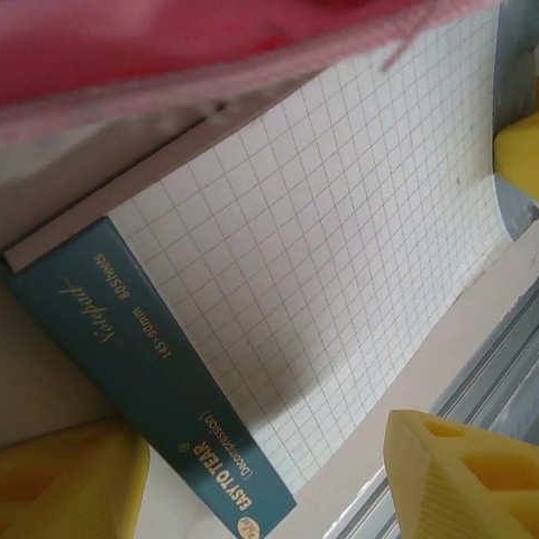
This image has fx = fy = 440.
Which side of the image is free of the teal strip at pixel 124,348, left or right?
right
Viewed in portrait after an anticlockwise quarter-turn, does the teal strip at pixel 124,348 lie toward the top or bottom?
bottom
